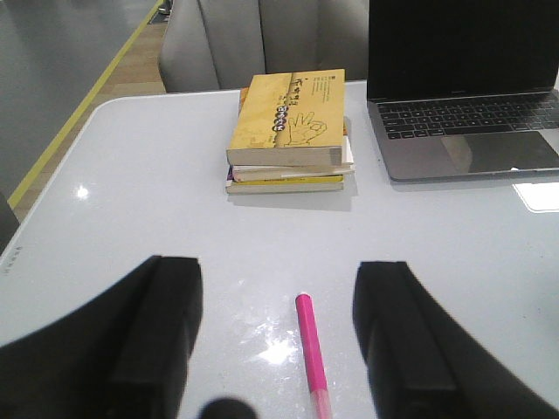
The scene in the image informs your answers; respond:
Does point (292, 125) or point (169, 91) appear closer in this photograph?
point (292, 125)

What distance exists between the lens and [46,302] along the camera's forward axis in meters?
0.448

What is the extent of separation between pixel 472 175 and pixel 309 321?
0.986 feet

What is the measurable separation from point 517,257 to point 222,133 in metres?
0.437

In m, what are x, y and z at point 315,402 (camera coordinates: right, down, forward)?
(0.028, 0.170, 0.345)

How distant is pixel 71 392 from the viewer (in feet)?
0.207

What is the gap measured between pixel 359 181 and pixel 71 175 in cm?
40.9

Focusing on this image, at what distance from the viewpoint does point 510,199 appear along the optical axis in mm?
517

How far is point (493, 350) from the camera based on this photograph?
37.6 centimetres

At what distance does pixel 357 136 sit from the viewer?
644mm

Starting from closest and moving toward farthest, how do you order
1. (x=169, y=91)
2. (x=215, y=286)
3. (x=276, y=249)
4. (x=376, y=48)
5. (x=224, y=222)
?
(x=215, y=286) → (x=276, y=249) → (x=224, y=222) → (x=376, y=48) → (x=169, y=91)

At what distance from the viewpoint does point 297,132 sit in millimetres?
543

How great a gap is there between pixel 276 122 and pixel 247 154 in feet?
0.223

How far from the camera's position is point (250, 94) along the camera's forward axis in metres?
0.638

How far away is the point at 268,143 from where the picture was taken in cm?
53.0

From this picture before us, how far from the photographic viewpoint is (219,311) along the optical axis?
0.424 m

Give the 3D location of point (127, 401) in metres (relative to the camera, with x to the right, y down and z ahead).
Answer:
(-0.025, 0.035, 0.071)

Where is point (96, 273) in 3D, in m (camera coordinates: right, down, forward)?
(-0.202, 0.092, 0.474)

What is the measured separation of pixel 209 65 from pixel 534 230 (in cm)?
74.8

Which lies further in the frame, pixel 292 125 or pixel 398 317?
pixel 292 125

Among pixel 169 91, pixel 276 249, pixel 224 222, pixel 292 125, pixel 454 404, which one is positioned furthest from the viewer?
pixel 169 91

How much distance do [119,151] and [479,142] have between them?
525 millimetres

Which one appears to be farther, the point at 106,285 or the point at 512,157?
the point at 512,157
